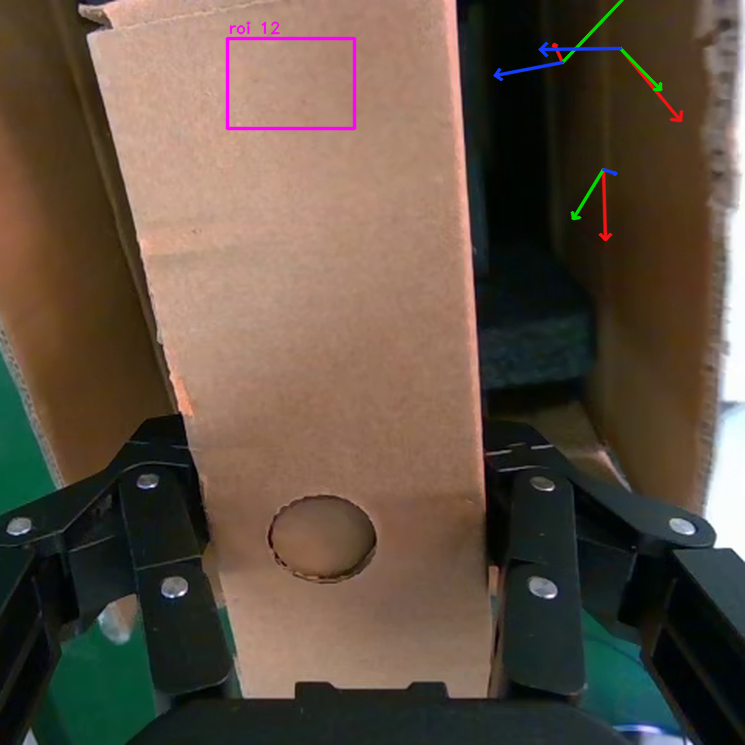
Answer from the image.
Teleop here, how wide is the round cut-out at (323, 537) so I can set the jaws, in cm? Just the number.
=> 2.2
